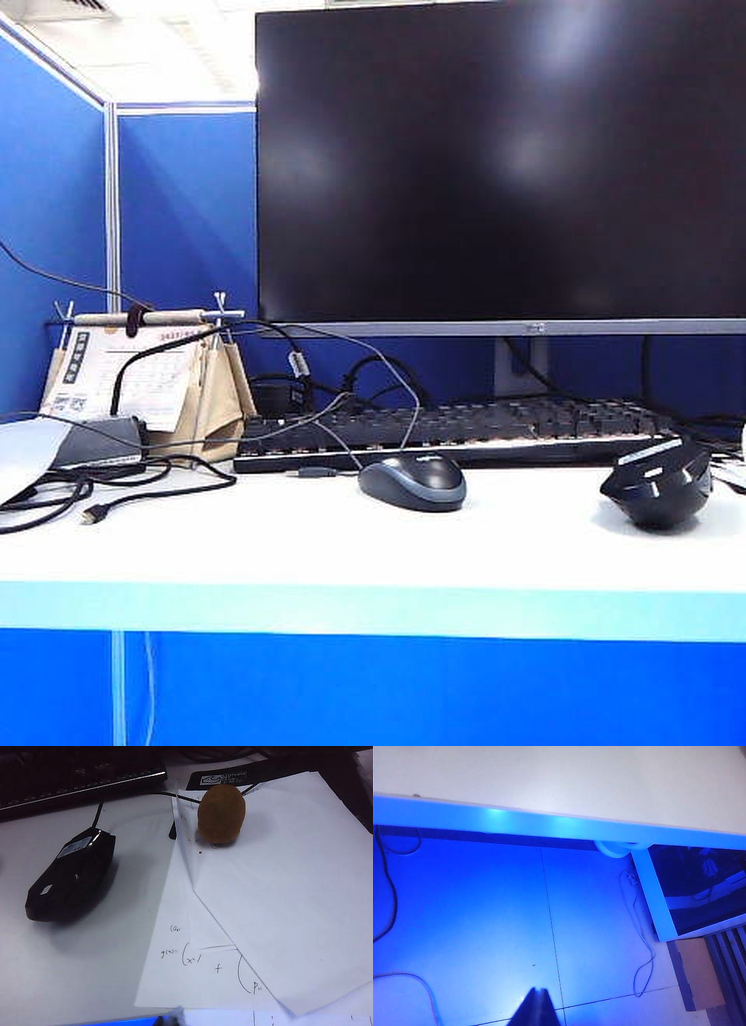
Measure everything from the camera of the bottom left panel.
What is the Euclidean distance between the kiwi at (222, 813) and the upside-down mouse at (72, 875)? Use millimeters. 161
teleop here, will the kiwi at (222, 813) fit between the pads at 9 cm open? yes
